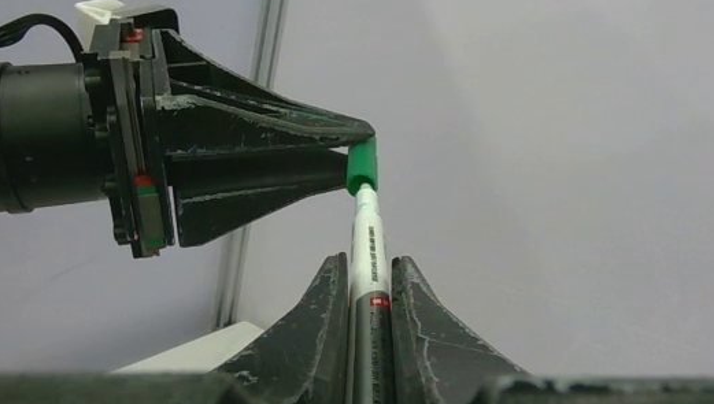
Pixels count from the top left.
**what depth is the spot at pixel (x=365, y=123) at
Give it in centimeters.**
23.6

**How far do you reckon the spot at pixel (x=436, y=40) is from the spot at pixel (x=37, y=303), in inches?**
25.1

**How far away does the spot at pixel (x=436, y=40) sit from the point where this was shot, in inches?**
32.7

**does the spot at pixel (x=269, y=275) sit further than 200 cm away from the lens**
No.

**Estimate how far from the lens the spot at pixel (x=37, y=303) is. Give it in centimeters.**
77.8

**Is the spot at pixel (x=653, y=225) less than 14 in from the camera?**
No.

